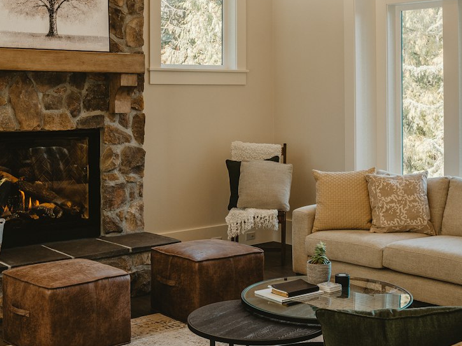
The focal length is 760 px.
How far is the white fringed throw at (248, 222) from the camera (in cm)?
564.5
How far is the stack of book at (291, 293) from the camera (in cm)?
349.0
